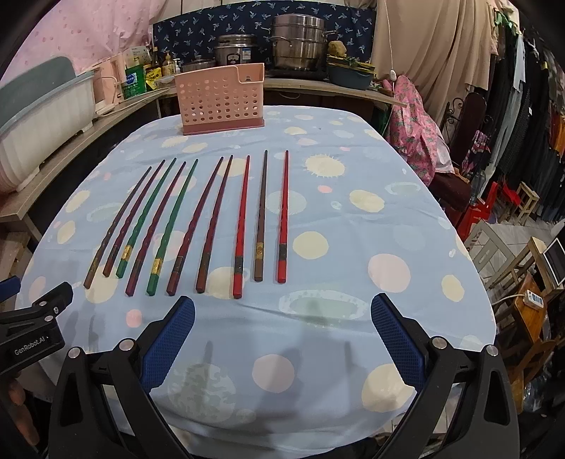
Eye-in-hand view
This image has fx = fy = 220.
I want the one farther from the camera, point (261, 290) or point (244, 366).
point (261, 290)
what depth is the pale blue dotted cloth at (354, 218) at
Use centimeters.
24 centimetres
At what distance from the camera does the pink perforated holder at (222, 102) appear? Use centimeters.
37 centimetres
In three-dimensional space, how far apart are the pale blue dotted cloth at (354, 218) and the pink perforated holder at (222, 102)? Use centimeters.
35 centimetres
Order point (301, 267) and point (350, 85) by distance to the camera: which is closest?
point (301, 267)
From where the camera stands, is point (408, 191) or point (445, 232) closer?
point (445, 232)
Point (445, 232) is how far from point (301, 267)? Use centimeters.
21 centimetres
